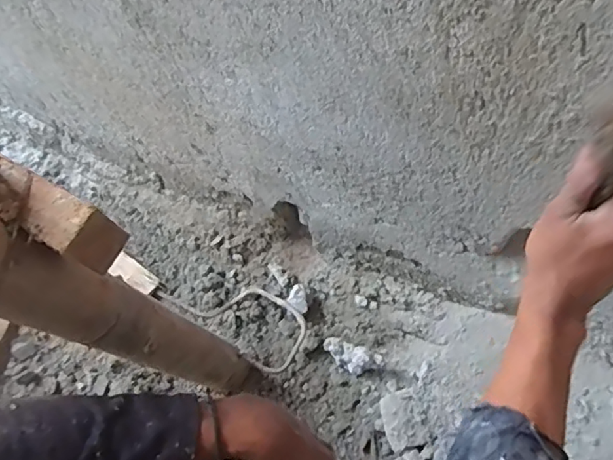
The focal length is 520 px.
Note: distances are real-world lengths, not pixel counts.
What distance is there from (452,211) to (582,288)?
205 mm

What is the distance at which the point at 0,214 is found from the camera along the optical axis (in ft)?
1.159

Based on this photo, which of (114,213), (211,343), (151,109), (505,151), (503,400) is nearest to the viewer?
(503,400)

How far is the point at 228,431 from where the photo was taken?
0.390m

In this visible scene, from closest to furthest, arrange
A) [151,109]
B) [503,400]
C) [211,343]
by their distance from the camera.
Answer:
1. [503,400]
2. [211,343]
3. [151,109]

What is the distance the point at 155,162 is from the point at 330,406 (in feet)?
1.597

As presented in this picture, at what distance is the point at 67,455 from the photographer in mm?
357

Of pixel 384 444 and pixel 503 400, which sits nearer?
pixel 503 400

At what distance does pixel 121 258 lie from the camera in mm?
918

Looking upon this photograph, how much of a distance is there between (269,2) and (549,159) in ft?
1.006

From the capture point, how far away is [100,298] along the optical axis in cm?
44.2

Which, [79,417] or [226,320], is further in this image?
[226,320]

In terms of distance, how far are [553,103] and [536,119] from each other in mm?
22

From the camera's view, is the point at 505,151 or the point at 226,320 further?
the point at 226,320

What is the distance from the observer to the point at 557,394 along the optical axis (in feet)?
1.326

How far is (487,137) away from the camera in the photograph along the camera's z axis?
0.504 meters

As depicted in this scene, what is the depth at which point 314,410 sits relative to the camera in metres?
0.763

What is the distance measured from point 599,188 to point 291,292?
0.505m

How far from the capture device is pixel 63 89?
2.805ft

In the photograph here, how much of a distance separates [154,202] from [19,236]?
0.604 meters

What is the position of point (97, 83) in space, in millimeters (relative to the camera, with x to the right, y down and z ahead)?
(-320, -225, 788)

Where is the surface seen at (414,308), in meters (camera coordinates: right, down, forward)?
(0.156, 0.113, 0.764)

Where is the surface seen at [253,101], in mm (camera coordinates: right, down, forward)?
(-66, -158, 640)
